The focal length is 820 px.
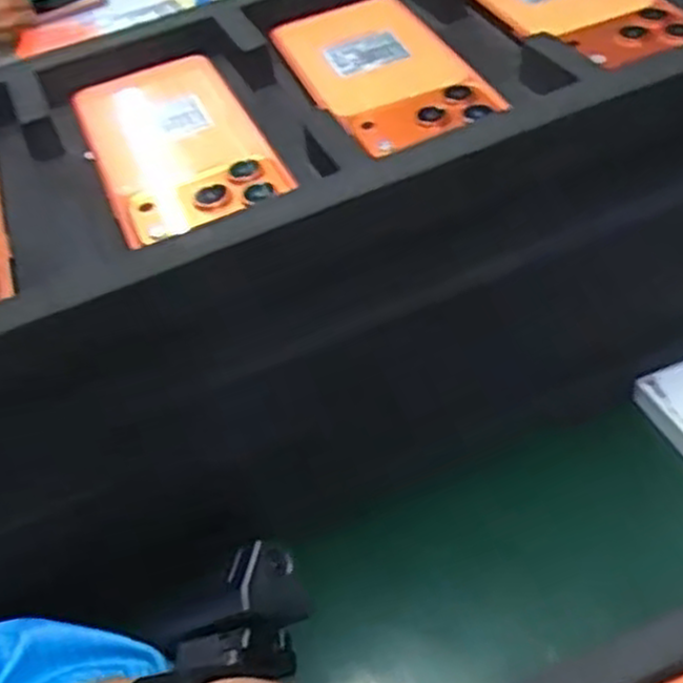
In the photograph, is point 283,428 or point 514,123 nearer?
point 514,123

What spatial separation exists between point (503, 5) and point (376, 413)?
228 millimetres

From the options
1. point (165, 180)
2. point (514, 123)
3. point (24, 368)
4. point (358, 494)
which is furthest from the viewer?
point (358, 494)

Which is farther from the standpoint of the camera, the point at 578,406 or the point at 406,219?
the point at 578,406

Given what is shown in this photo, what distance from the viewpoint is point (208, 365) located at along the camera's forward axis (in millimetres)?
333

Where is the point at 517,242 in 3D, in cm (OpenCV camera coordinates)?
(7.7, -4.3, 35.9)

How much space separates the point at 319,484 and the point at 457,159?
181 millimetres

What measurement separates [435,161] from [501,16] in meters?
0.153

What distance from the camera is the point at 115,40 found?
0.446 meters

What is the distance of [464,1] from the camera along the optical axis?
1.487 feet

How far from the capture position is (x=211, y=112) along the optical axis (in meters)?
0.410

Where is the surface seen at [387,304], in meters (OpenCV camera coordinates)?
(0.020, -0.016, 0.351)

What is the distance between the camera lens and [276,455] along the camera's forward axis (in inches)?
15.41

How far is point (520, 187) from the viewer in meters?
0.342

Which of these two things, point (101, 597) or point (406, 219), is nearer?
point (406, 219)

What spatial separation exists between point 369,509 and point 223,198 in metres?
0.193

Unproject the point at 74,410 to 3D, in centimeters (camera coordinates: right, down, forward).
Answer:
(-10.5, 2.7, 32.5)

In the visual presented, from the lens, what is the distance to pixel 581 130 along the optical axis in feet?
1.109

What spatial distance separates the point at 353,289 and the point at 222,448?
0.097m

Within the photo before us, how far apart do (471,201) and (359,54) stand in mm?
133

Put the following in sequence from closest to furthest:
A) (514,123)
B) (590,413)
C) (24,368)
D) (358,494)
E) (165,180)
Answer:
(24,368) < (514,123) < (165,180) < (358,494) < (590,413)

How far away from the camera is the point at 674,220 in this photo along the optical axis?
38.9 cm

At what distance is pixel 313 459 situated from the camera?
0.403 metres
